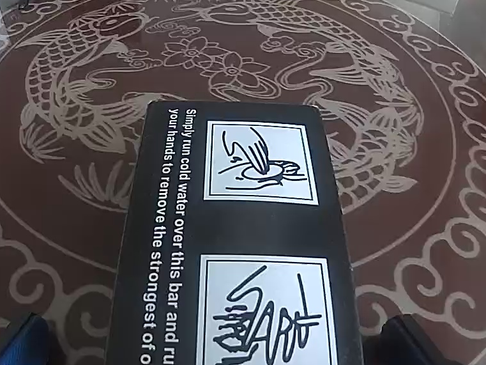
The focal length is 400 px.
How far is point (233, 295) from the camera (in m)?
0.095
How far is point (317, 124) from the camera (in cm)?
13.0
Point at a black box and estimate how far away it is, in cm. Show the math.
Pixel: (234, 275)
Edge pixels: (117, 269), (350, 275)
Span in pixels = sqrt((350 - 117)^2 + (275 - 269)^2) = 233 px
Actual span ≈ 6.0 cm
Depth = focal length * actual span / span in pixels = 400 * 6.0 / 233 = 10.3 cm
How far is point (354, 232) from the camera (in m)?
0.139
